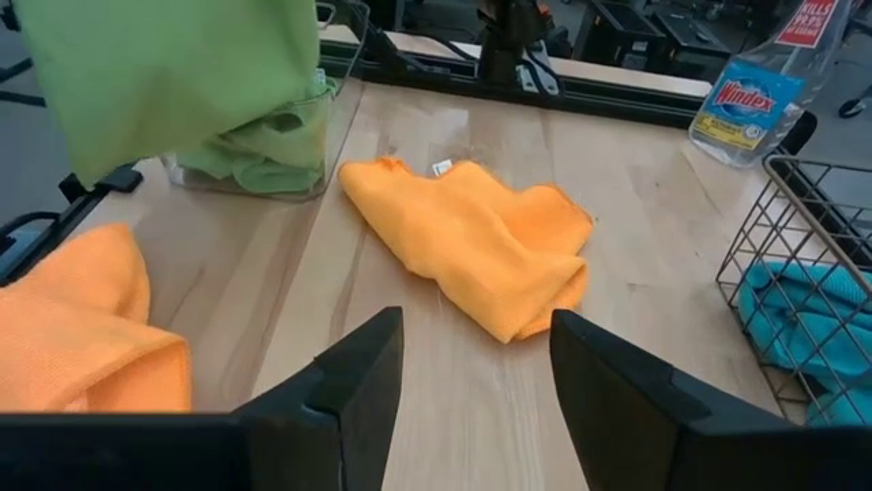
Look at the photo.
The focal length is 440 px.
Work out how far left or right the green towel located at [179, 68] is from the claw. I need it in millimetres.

Probably 168 millimetres left.

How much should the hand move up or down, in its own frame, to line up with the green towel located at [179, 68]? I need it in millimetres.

Move 64 millimetres up.

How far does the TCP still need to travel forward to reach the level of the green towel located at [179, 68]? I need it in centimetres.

Something like 19.1 centimetres.

